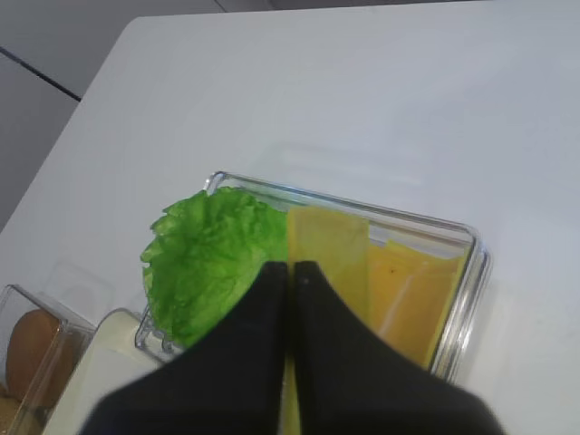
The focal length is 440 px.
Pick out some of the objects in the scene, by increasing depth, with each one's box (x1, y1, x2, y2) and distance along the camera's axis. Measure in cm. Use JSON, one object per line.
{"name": "clear plastic tray", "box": [135, 172, 490, 381], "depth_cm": 22.7}
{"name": "green lettuce leaf", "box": [140, 188, 287, 347], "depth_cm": 30.9}
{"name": "clear plastic container", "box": [0, 285, 93, 435], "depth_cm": 41.7}
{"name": "brown patty", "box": [6, 309, 74, 407], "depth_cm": 42.9}

